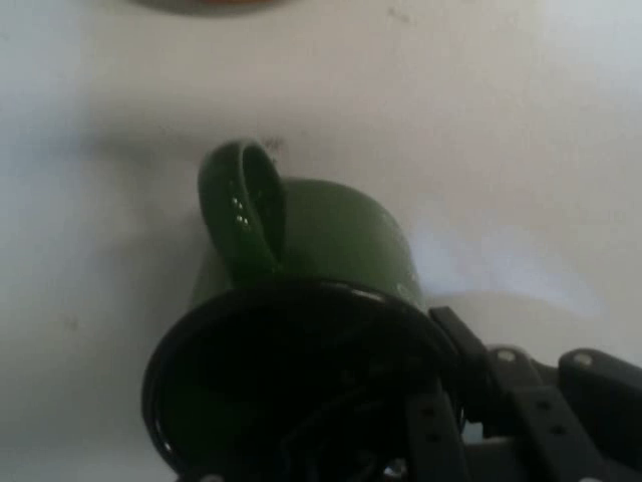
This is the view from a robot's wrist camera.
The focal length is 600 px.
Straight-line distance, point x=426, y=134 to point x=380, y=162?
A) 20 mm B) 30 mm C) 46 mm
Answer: A
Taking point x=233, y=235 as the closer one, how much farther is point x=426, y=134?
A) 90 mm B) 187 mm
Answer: A
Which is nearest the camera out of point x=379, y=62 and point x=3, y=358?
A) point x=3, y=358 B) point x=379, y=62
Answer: B
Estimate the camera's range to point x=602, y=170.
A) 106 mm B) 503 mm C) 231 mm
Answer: C
